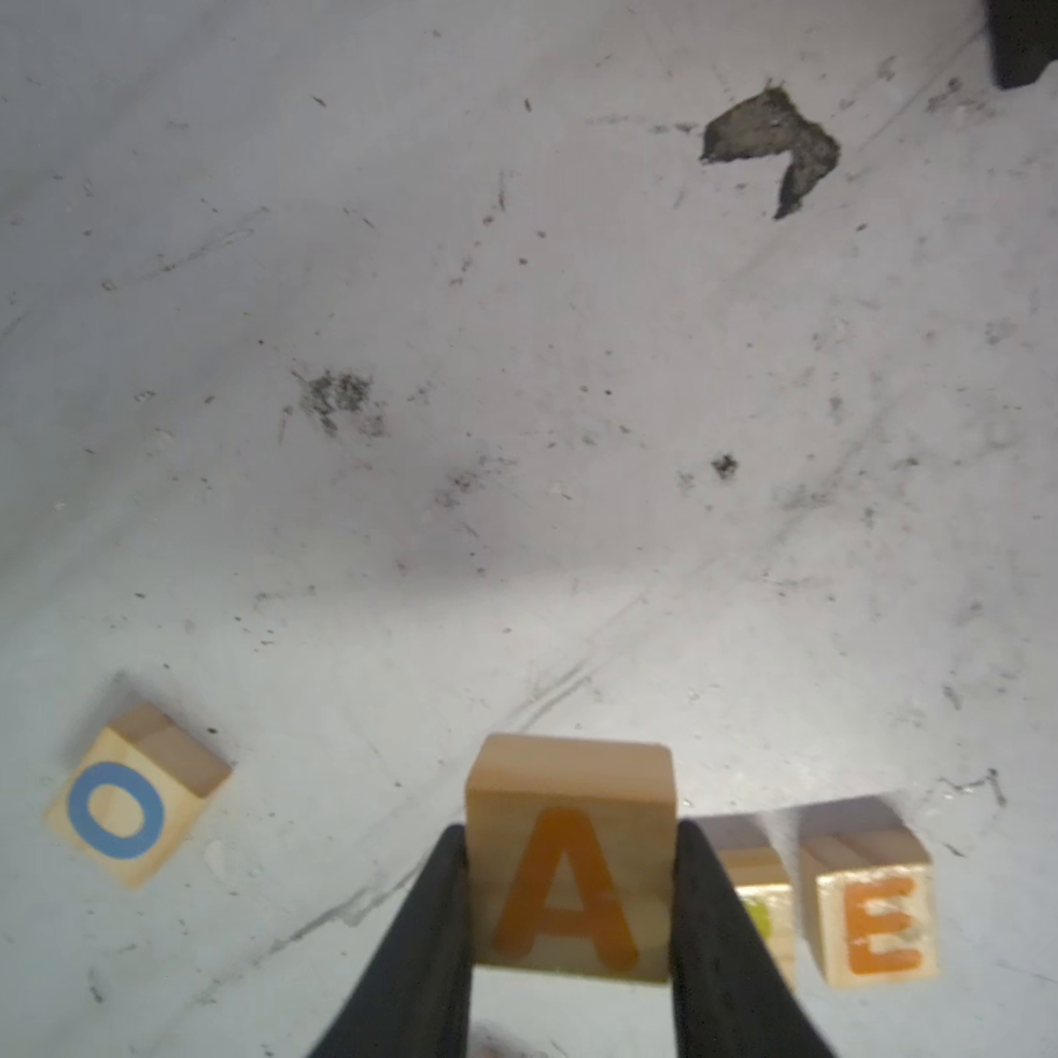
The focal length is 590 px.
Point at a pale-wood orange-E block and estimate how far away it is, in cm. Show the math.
Location: (868, 875)
Opposite edges: (808, 914), (933, 900)
Apparent size = √((933 − 808)² + (914 − 900)²) = 126 px
Real size ≈ 3.1 cm
Depth = focal length × real size ÷ apparent size = 590 × 3.1 ÷ 126 = 14.5 cm
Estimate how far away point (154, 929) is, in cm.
16.6
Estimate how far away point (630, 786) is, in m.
0.086
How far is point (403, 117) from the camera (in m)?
0.144
